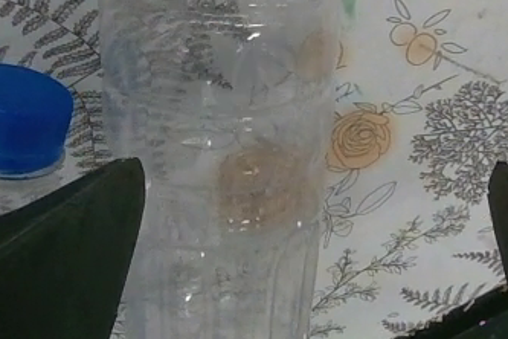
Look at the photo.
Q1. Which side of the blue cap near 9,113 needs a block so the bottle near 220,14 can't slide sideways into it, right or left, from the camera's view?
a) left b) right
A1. b)

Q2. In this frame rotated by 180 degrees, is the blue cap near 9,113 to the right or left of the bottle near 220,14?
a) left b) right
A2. b)

